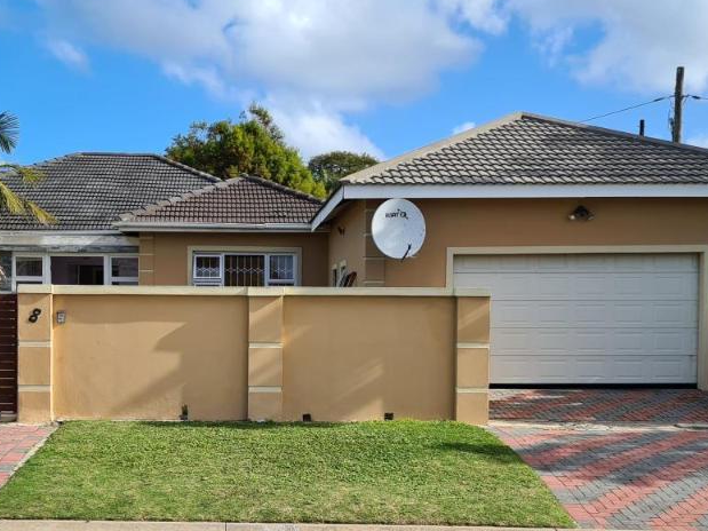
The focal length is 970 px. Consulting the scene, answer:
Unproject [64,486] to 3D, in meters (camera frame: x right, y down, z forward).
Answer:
(-2.58, 1.97, 8.36)

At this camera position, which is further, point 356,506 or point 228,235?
point 228,235

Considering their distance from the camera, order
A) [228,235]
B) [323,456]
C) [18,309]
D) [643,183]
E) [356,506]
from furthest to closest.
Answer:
[228,235]
[643,183]
[18,309]
[323,456]
[356,506]

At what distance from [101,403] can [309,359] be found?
8.91ft

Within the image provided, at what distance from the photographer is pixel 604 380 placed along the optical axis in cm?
1569

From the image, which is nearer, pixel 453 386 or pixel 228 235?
pixel 453 386

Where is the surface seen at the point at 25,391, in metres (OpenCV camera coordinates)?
(-4.12, 1.58, 11.80)

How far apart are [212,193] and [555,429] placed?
11691mm

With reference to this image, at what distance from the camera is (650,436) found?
11912 millimetres

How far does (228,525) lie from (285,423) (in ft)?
14.3

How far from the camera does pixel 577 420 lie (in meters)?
13.0

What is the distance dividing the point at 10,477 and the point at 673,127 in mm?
29656

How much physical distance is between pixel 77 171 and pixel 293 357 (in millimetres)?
14718

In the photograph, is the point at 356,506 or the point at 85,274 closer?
the point at 356,506

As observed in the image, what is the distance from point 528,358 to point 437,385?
3544 mm

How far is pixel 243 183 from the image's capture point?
22634 mm

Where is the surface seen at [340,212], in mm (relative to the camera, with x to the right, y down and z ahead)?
(-265, -939, 17646)

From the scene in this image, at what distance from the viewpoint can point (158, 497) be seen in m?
8.19

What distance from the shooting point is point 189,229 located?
64.9 feet

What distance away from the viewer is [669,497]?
8.91 metres

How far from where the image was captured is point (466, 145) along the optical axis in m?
16.9

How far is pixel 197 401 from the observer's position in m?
12.2

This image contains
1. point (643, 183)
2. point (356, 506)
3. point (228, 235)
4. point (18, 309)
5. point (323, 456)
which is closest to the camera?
point (356, 506)
